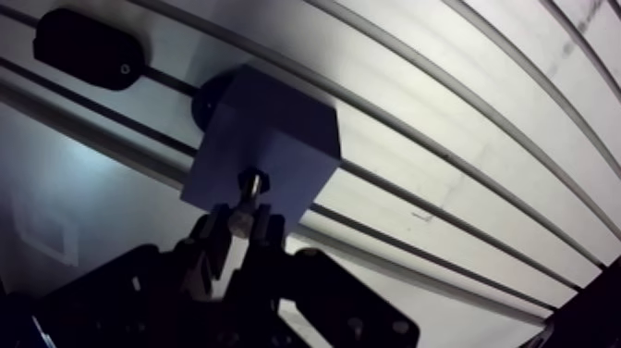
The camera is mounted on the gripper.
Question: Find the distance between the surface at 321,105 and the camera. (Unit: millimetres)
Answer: approx. 242 mm

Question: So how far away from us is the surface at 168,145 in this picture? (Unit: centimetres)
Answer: approx. 27.5 cm

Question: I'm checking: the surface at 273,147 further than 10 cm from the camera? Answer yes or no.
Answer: yes

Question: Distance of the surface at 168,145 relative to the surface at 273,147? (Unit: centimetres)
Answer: approx. 12.7 cm

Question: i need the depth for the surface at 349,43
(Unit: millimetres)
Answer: approx. 223 mm

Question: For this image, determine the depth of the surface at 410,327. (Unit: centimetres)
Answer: approx. 9.3 cm

